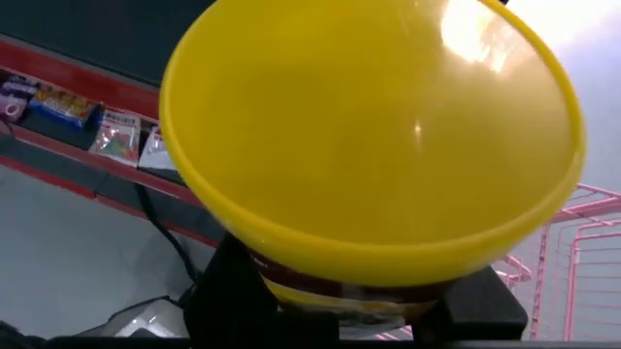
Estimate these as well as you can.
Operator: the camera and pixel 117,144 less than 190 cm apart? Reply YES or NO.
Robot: YES
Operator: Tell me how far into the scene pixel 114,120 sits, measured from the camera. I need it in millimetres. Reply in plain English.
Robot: The camera is separated from pixel 114,120 by 764 mm.
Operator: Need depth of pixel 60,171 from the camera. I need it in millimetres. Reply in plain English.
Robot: The camera sees pixel 60,171 at a depth of 1194 mm.
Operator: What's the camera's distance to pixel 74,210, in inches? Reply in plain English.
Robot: From the viewpoint of this photo, pixel 74,210 is 48.2 in away.
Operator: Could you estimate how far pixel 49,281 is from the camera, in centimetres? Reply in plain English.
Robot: The estimated depth of pixel 49,281 from the camera is 114.5 cm.
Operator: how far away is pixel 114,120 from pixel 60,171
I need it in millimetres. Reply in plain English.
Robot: distance from pixel 60,171 to pixel 114,120 is roughly 647 mm
